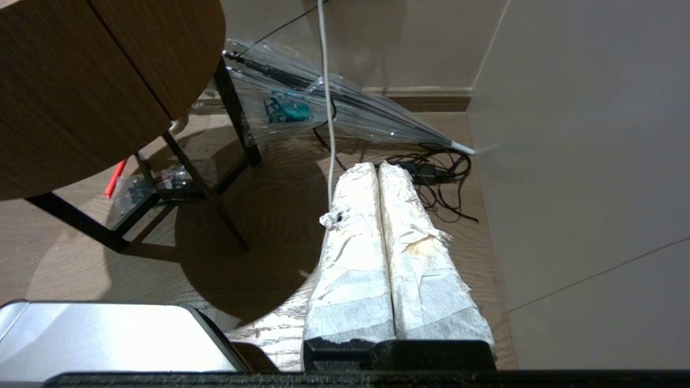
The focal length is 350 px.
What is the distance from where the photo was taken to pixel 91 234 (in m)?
0.676

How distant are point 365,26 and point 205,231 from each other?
0.565 metres

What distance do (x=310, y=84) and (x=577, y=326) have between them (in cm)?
68.3

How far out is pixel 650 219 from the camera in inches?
12.37

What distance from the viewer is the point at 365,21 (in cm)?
69.7

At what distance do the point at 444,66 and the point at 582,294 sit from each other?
1.861ft

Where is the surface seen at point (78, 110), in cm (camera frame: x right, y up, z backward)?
(-22.6, 7.5, -29.3)

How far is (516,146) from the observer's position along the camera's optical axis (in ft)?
1.915

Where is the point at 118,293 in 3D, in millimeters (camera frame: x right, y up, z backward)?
(-468, -199, -715)

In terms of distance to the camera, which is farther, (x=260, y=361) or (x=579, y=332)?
(x=260, y=361)

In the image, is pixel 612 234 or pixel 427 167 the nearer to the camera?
pixel 612 234

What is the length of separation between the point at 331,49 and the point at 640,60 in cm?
57.9

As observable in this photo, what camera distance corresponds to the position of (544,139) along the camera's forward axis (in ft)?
1.610

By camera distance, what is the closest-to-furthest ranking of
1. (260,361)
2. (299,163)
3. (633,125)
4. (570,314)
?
(633,125)
(570,314)
(260,361)
(299,163)

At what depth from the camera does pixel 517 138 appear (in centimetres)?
57.8

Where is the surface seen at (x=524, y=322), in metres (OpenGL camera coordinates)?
(0.306, -0.211, -0.579)

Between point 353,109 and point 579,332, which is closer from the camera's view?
point 579,332

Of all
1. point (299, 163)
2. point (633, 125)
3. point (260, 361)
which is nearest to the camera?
point (633, 125)

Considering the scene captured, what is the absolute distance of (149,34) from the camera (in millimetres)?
292

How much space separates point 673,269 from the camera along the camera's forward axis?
0.293 metres

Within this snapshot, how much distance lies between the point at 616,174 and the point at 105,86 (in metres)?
0.496

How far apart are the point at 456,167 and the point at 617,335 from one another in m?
0.505

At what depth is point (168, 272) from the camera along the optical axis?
2.406 ft
